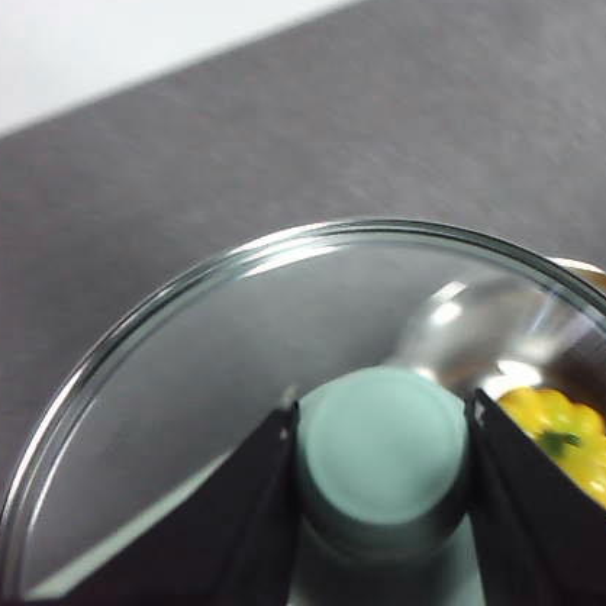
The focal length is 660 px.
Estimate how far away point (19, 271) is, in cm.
46.4
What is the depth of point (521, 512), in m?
0.083
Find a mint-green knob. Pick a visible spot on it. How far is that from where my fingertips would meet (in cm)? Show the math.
Where the fingertips would meet: at (388, 416), depth ≈ 12.3 cm
Mint-green knob: at (383, 450), depth ≈ 10.7 cm
Ahead = object depth - fingertip depth = 10.7 - 12.3 = -1.6 cm
Right of the fingertips ≈ -0.1 cm
Down from the fingertips ≈ 0.2 cm
Distance = √(ahead² + right² + down²) = √((-1.6)² + (-0.1)² + 0.2²) = 1.6 cm
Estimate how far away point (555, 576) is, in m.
0.072
